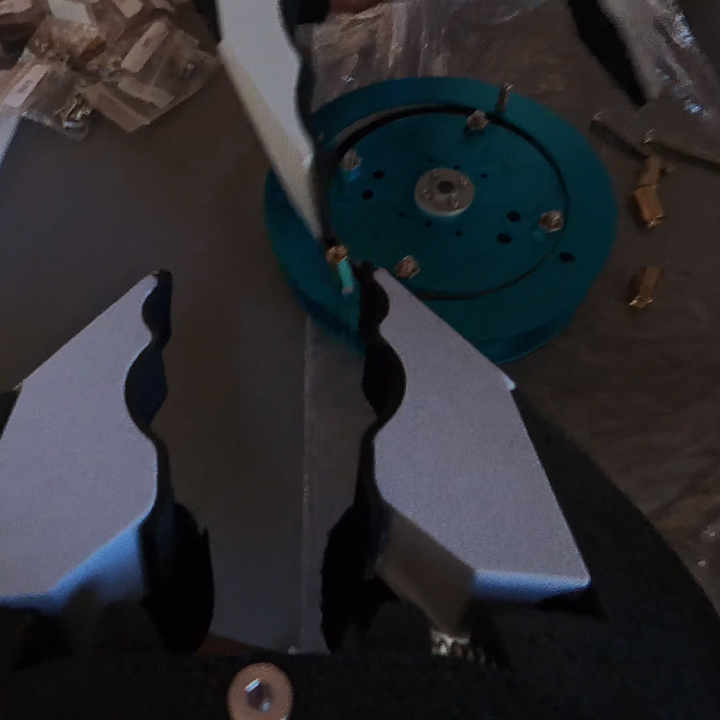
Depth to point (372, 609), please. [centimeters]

16.2 centimeters.

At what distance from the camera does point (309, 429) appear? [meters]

0.184 meters.

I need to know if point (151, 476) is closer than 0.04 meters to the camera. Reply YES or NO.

NO.

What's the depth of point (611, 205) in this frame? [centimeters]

19.5 centimeters.

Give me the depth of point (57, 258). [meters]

0.206 meters.

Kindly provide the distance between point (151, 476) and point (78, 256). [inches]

6.7 inches.

